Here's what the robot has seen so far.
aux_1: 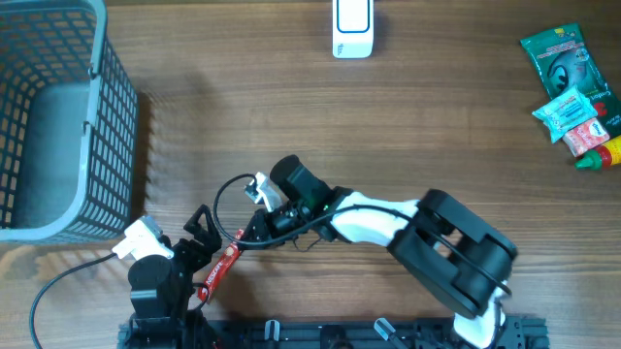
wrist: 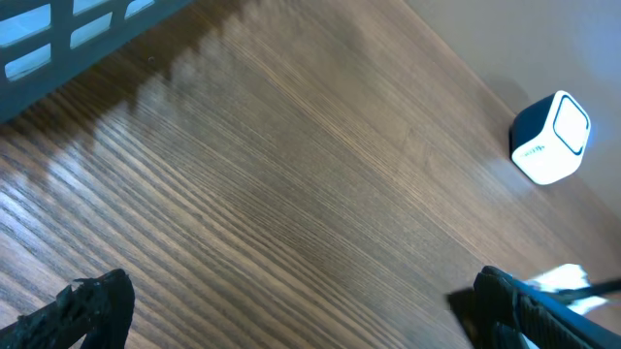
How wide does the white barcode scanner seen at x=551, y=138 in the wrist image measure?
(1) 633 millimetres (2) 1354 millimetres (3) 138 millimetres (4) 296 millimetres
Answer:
3
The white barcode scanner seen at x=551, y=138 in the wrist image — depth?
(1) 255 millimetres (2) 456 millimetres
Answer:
2
